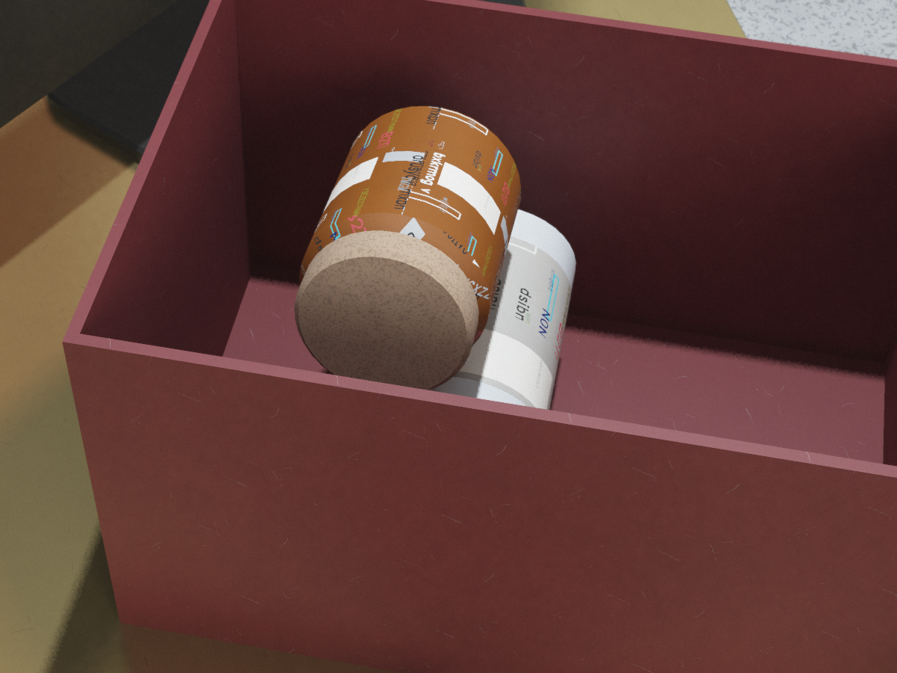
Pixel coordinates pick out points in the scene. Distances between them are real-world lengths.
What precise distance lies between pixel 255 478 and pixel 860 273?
294mm

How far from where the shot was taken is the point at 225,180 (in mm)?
727

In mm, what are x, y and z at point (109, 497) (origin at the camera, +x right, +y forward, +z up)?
(-121, 622, -57)

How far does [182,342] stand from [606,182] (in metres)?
0.188

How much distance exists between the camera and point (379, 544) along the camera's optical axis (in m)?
0.613

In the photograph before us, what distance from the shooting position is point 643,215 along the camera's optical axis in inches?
29.25

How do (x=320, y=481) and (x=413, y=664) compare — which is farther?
(x=413, y=664)

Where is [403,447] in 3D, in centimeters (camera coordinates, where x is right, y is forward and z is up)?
(-1.5, 56.8, -3.6)

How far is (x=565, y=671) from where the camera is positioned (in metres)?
0.654

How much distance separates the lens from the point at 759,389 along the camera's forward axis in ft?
2.534

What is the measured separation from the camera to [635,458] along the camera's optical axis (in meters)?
0.551

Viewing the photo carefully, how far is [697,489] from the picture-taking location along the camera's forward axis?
1.826 ft

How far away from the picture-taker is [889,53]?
7.846 feet

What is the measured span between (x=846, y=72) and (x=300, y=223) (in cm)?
25.3

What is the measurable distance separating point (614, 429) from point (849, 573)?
10.0 centimetres

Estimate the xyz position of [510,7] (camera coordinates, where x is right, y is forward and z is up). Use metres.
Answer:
(0.024, 0.677, 0.127)

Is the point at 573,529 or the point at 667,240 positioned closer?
the point at 573,529

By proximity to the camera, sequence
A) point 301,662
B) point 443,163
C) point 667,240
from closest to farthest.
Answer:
point 443,163
point 301,662
point 667,240

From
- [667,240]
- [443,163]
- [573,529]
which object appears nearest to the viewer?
[573,529]

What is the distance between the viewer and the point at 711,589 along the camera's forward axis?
0.597 m

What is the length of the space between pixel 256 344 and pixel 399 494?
0.209 m

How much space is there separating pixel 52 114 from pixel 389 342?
33.6 cm
